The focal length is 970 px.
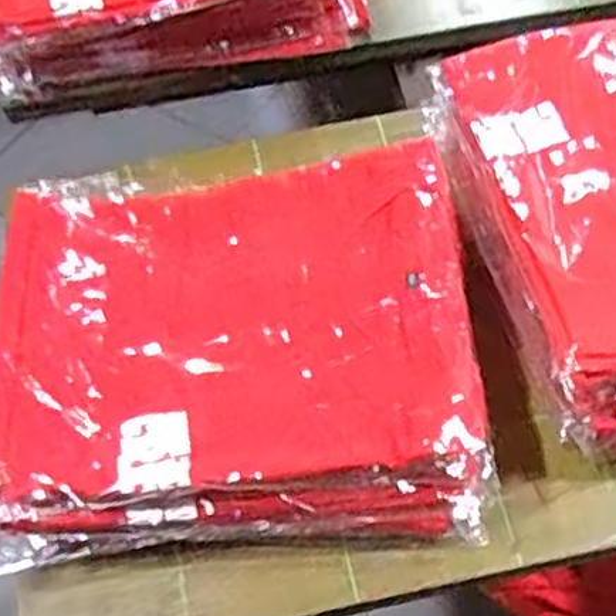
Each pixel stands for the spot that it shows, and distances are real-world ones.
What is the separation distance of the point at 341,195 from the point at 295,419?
0.586ft

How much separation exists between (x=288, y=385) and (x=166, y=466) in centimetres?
8.6

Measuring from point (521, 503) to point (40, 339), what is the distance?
0.317 meters

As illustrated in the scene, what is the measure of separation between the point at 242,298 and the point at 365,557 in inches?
7.15

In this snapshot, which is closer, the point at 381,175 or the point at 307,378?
the point at 307,378

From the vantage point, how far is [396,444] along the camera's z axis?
0.539m

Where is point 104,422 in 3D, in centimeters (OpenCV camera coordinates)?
(-12.2, 6.9, 58.5)

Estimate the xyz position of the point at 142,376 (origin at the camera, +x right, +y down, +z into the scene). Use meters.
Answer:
(-0.100, 0.043, 0.597)

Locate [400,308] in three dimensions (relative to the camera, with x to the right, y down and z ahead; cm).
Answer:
(5.7, 0.1, 59.6)

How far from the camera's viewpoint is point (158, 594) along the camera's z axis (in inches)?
22.80

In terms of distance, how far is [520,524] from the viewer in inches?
23.15

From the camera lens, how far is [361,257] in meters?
0.631

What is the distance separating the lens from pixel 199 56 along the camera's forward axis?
0.834 meters

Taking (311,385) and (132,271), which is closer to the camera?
(311,385)

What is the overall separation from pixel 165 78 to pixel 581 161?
1.253 ft

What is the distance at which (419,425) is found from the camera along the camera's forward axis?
542mm

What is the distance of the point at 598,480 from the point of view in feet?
1.974

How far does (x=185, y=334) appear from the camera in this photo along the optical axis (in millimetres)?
618

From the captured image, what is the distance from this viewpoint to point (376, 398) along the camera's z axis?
0.559 meters

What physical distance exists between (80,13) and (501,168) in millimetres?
369
